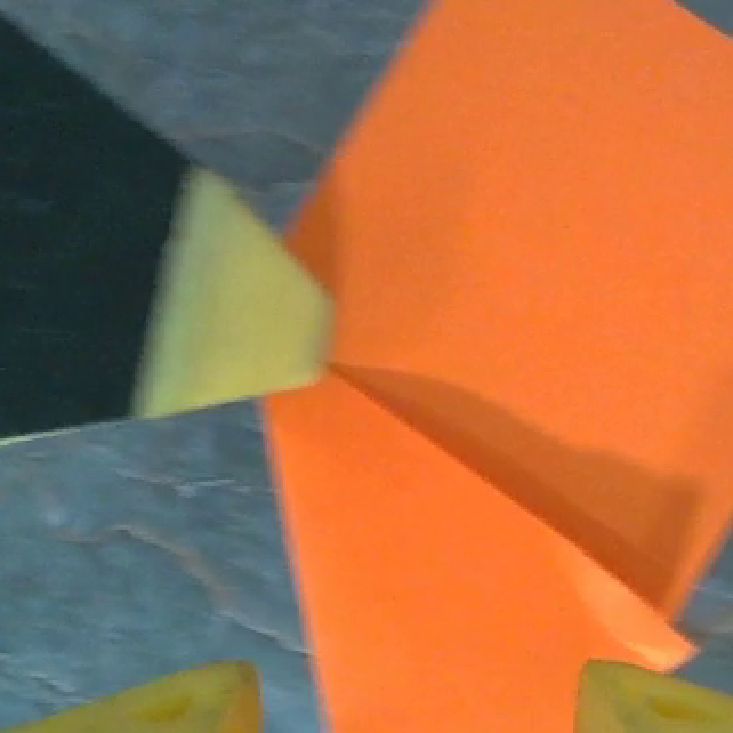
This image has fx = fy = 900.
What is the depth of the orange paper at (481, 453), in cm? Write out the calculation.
Physical size ≈ 17.0 cm
Endpoints: (331, 729), (713, 27)
Size in the image = √((713 - 331)² + (729 - 27)²) = 799 px
Distance = focal length × physical size / size in the image = 900 × 17.0 / 799 = 19.1 cm
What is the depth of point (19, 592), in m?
0.226
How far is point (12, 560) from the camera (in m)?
0.229
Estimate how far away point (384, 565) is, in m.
0.189
